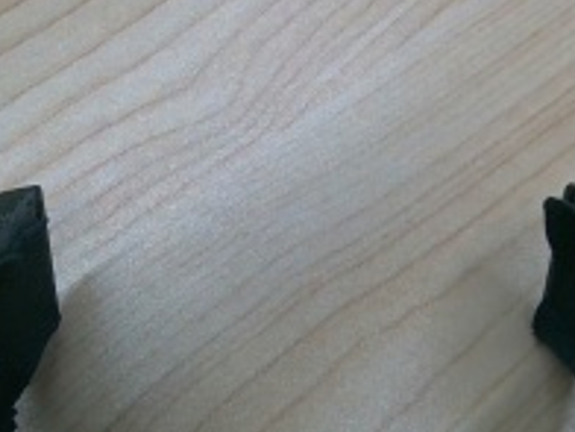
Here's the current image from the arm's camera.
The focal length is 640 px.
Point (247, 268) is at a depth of 10 cm.
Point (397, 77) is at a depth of 12 cm.
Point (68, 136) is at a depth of 11 cm.
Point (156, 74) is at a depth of 12 cm.
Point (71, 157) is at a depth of 11 cm.
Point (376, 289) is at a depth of 10 cm.
